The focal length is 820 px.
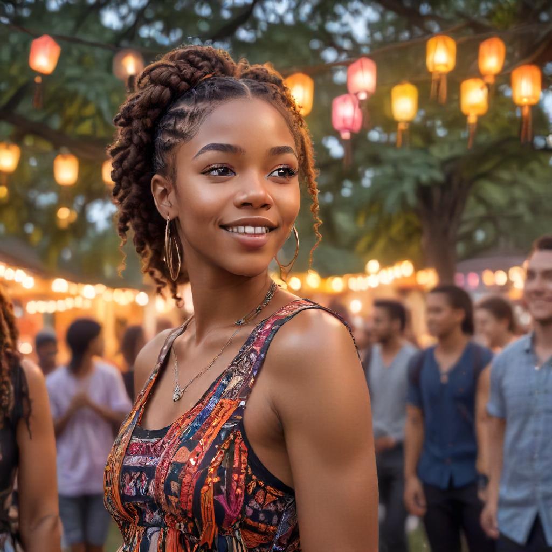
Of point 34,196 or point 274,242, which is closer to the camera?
point 274,242

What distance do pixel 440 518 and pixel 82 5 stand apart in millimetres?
7080

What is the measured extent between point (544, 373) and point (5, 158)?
772 cm

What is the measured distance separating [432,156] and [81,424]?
6215 millimetres

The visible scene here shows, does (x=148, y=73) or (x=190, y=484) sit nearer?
(x=190, y=484)

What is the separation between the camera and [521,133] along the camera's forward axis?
7582mm

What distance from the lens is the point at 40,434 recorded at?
2510 mm

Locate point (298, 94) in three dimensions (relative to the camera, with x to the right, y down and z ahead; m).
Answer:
(0.23, -1.83, 8.25)

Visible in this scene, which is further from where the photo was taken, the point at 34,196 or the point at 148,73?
the point at 34,196

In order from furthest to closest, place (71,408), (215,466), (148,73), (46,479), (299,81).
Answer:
1. (299,81)
2. (71,408)
3. (46,479)
4. (148,73)
5. (215,466)

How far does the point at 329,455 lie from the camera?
1.50 meters

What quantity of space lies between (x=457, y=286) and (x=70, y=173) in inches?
227

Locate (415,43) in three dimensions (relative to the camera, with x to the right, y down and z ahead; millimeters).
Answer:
(1307, -2181, 7680)

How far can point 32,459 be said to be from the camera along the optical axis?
249cm

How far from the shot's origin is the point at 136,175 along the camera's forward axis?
2.07 metres

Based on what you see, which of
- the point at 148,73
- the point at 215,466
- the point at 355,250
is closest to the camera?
the point at 215,466

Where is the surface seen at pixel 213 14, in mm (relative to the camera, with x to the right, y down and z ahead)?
(-747, -3113, 9742)

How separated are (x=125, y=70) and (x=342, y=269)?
10067 millimetres

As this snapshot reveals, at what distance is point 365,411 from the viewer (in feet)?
5.06

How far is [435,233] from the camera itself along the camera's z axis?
1206 centimetres

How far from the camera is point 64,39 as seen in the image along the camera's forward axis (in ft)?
25.8

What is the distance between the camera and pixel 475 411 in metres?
5.24

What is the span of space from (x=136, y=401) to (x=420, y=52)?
28.7 ft
